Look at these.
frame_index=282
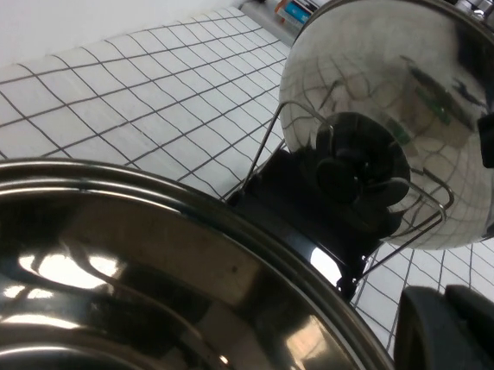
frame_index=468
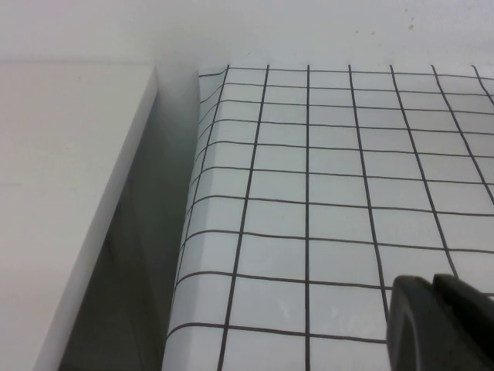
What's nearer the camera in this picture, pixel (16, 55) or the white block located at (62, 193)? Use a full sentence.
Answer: Looking at pixel (16, 55) and the white block located at (62, 193), what sits nearer the lens is the white block located at (62, 193).
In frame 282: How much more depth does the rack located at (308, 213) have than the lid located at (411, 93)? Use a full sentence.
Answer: The depth of the rack located at (308, 213) minus the depth of the lid located at (411, 93) comes out to 18.1 centimetres.
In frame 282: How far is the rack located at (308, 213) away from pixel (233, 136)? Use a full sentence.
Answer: The distance from the rack located at (308, 213) to pixel (233, 136) is 16.9 centimetres.
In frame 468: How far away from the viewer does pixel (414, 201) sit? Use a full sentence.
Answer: Measured from the camera, pixel (414, 201) is 37.4 centimetres away.
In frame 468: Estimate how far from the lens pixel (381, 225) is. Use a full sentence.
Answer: Pixel (381, 225) appears at a camera distance of 35.5 centimetres.
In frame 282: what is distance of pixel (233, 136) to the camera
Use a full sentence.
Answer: Looking through the camera, pixel (233, 136) is about 64.5 centimetres away.
